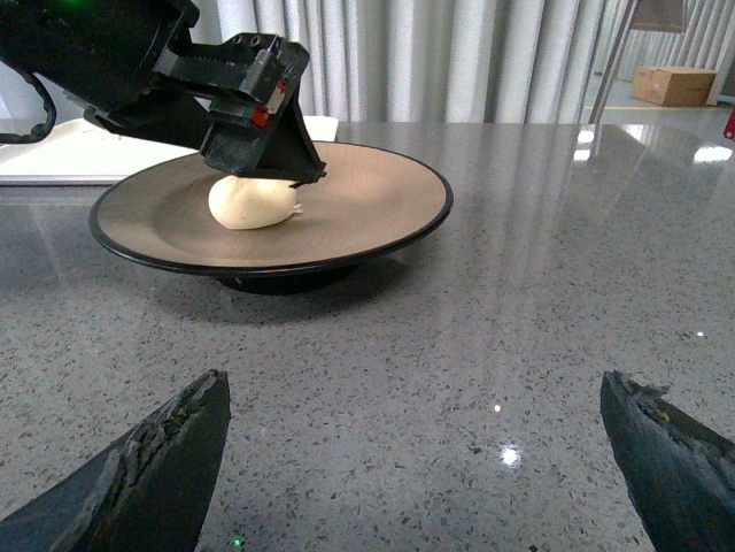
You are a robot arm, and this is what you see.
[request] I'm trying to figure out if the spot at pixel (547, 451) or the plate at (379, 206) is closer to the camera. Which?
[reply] the spot at pixel (547, 451)
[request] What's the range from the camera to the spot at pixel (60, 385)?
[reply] 20.9 centimeters
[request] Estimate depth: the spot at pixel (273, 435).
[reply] 18.5 centimeters
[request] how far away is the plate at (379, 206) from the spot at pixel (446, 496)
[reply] 21.5 centimeters
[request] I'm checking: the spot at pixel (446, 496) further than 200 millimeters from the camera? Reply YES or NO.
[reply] NO
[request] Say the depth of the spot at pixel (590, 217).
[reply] 38.8 centimeters
